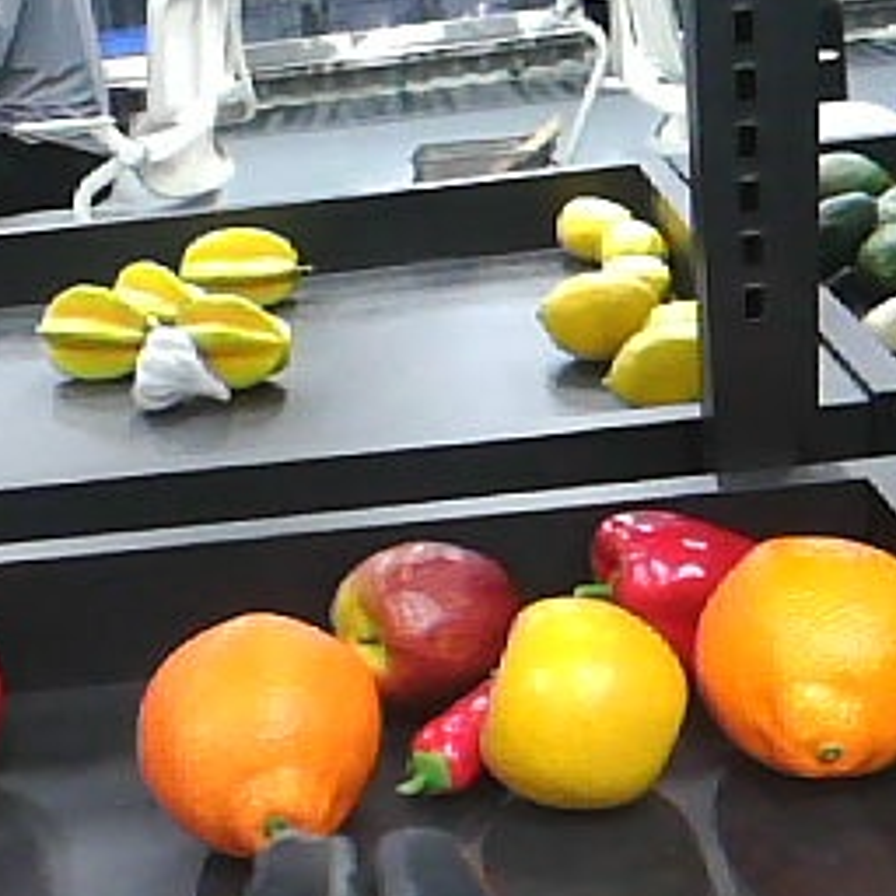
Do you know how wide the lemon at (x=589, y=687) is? Maybe 7.1 centimetres.
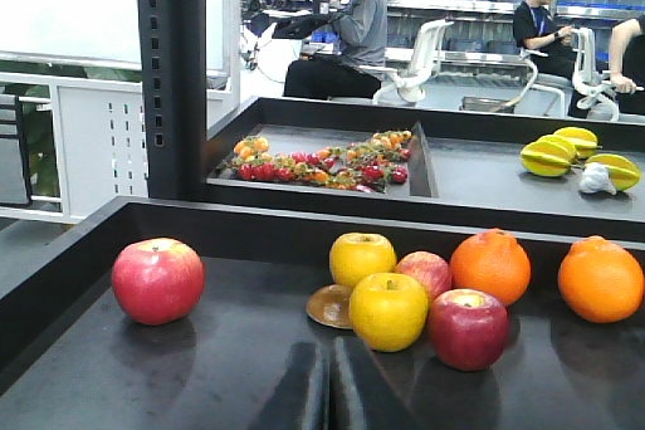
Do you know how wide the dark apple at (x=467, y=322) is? Maybe 7.7 centimetres.
